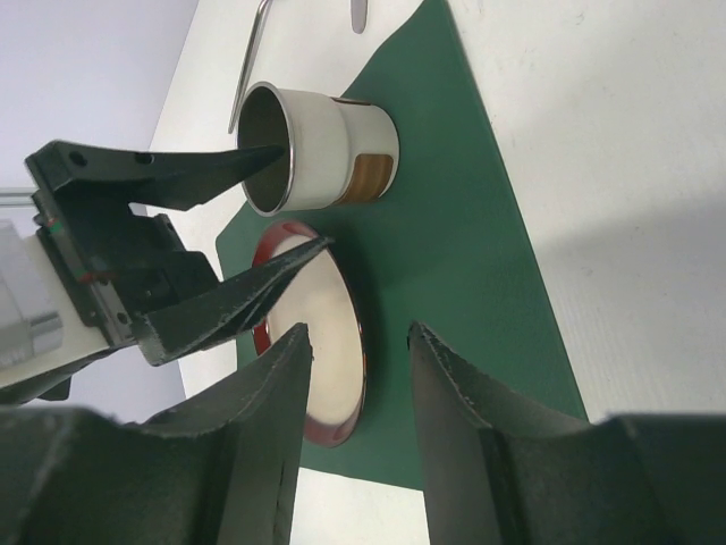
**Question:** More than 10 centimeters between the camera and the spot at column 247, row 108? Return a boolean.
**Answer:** True

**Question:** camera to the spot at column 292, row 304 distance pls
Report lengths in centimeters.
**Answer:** Approximately 42 centimeters.

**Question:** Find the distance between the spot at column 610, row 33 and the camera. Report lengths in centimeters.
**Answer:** Approximately 18 centimeters.

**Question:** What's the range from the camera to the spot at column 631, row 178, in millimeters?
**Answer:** Approximately 182 millimeters.

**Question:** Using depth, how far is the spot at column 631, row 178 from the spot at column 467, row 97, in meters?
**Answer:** Approximately 0.10 meters.

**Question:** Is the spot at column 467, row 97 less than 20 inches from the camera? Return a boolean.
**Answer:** True

